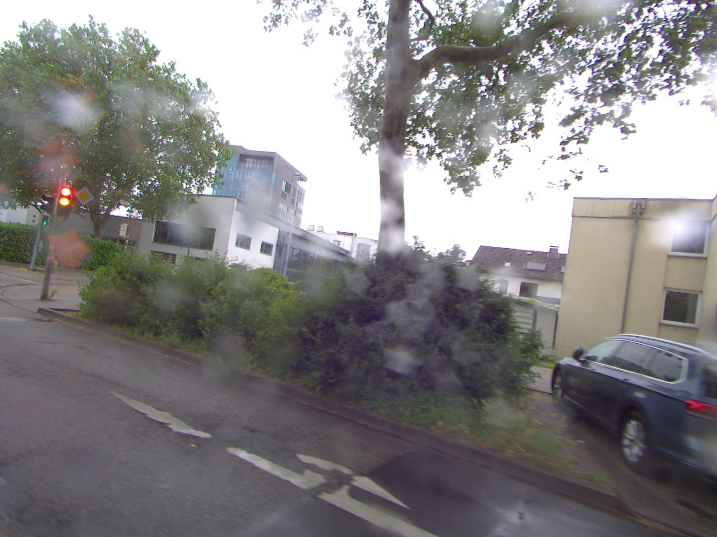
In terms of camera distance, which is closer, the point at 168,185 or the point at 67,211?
the point at 67,211

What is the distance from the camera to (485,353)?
6.07m

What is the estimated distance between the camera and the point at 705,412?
405 cm

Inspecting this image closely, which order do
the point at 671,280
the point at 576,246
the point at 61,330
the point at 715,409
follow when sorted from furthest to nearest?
the point at 576,246
the point at 671,280
the point at 61,330
the point at 715,409

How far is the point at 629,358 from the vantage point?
18.2 feet

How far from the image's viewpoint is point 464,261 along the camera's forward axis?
7.23 metres

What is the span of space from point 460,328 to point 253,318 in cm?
370

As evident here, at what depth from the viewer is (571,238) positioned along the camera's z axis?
2047 cm

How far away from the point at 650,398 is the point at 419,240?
3.90 metres

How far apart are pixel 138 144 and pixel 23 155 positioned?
7.44 metres

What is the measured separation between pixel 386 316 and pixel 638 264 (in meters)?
17.1

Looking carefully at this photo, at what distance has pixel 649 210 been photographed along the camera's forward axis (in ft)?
62.2

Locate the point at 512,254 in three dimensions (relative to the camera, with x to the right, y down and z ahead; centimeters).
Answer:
(2019, -174, 5760)

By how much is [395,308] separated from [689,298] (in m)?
19.9

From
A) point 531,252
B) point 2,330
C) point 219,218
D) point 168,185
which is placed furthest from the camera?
point 531,252

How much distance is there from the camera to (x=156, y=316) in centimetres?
931

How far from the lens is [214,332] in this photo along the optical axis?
8149mm

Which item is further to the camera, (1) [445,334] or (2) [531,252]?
(2) [531,252]

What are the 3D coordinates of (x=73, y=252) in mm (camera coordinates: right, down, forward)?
(-21009, -1132, 33011)

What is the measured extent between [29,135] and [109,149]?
5.24 m

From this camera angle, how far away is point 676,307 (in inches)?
797

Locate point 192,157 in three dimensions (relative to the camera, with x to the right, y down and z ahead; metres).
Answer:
(-16.57, -10.63, 44.56)

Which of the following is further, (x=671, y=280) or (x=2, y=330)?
(x=671, y=280)
